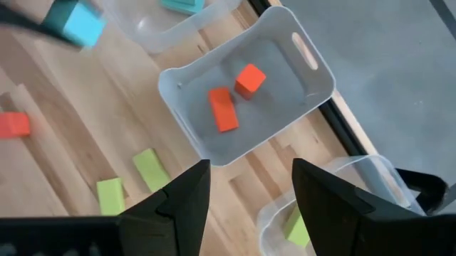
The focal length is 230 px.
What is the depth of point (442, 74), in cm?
133.7
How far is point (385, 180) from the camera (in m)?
0.333
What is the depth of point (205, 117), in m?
0.368
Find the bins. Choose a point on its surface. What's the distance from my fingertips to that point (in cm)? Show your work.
Where the fingertips would meet: pixel (255, 167), depth ≈ 10.9 cm
Bins: pixel (245, 107), depth ≈ 37.1 cm
Ahead = object depth - fingertip depth = 37.1 - 10.9 = 26.2 cm
Right of the fingertips ≈ 1.0 cm
Down from the fingertips ≈ -5.3 cm
Distance = √(ahead² + right² + down²) = √(26.2² + 1.0² + (-5.3)²) = 26.7 cm
